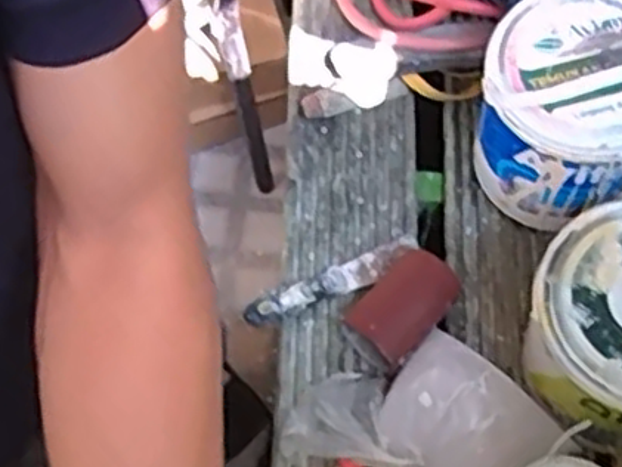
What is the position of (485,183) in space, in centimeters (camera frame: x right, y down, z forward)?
(18.8, -5.4, 99.2)

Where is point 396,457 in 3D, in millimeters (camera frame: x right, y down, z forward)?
(76, 198, 834)

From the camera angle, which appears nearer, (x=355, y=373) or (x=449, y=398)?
(x=449, y=398)

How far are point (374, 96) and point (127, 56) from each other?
722mm

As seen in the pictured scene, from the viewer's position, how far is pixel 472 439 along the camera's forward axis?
0.804 meters

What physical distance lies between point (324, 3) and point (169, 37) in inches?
30.97

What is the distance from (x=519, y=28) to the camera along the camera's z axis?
0.842 metres

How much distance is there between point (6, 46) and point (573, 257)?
0.580 m

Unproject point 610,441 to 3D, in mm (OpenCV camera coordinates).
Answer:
(278, 191, 864)

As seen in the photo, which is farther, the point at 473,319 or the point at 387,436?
the point at 473,319

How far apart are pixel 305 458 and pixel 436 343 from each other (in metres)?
0.165

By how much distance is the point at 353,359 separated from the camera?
92.9 cm

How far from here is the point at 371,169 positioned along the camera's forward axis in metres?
1.016

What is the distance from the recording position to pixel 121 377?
1.158 ft

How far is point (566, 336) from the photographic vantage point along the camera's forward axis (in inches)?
29.39

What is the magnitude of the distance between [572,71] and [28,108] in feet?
1.998

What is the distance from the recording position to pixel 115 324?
1.160 ft

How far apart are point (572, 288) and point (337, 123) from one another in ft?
1.203

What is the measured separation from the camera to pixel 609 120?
0.810m

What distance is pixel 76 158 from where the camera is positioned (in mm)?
329

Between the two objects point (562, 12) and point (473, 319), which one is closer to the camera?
point (562, 12)
